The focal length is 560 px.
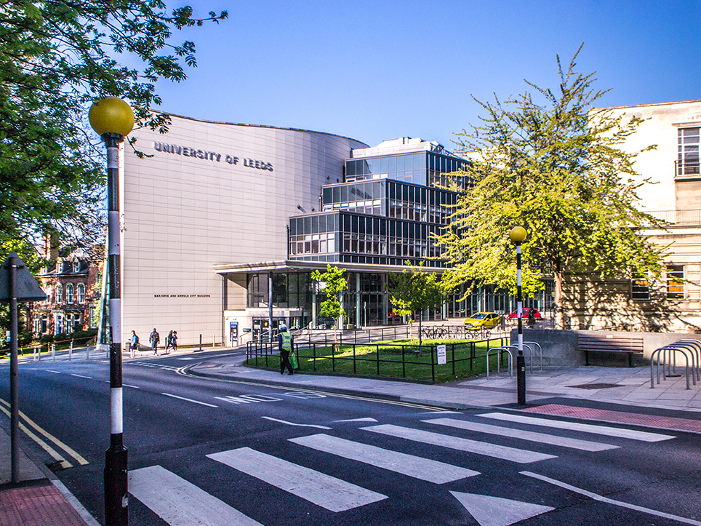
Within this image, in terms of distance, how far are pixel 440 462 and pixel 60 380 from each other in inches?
866

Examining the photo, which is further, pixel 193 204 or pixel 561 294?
pixel 193 204

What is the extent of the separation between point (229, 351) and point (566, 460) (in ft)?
131

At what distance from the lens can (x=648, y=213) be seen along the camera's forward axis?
26.5m

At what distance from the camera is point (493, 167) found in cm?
2561

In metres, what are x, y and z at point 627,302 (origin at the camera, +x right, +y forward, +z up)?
(13.08, 26.12, -1.85)

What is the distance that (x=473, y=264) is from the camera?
2535 cm

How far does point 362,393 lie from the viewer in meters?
16.7

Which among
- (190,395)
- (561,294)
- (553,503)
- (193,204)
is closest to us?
(553,503)

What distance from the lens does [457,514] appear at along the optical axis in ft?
20.0

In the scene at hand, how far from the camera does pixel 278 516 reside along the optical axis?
6.29 meters

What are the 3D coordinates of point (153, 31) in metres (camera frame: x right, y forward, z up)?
(-3.79, 10.76, 4.45)

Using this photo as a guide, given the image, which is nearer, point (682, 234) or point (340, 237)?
point (682, 234)

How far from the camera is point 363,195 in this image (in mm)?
66924

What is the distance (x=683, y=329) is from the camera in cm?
2507

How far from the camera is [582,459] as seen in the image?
26.5ft

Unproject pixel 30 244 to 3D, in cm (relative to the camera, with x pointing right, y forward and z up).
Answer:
(-863, 1513, 49)

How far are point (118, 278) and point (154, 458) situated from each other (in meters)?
4.93

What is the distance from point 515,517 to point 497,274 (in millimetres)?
19236

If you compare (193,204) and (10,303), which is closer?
(10,303)

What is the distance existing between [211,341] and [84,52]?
48.9 meters

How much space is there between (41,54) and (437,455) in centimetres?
935

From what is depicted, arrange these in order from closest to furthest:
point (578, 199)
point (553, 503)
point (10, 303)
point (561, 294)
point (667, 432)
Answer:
point (553, 503) < point (10, 303) < point (667, 432) < point (578, 199) < point (561, 294)
